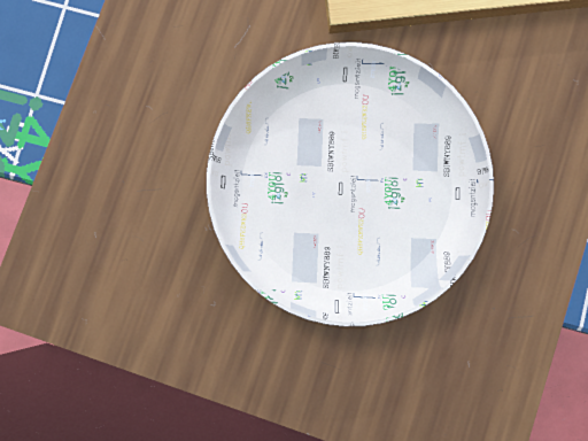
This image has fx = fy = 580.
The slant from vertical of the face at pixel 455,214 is 67 deg.
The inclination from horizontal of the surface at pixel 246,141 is 23 deg.
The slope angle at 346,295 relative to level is 21 deg.
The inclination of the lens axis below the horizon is 84 deg.
